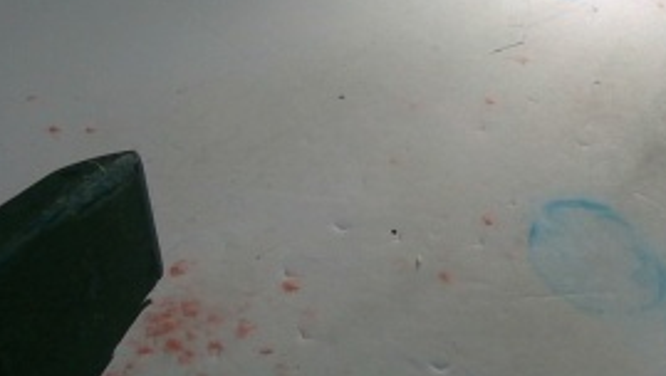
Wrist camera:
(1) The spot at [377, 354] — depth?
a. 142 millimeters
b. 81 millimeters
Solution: a. 142 millimeters
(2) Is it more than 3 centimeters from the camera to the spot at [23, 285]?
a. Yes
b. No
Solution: a. Yes
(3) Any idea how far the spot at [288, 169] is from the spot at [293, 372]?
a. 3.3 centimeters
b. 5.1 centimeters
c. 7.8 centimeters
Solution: c. 7.8 centimeters
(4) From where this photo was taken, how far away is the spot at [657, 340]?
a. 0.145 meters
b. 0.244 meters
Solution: a. 0.145 meters
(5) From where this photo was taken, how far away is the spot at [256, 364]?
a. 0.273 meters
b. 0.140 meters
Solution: b. 0.140 meters
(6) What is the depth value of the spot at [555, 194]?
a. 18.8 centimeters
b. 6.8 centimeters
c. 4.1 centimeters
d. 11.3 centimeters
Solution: a. 18.8 centimeters
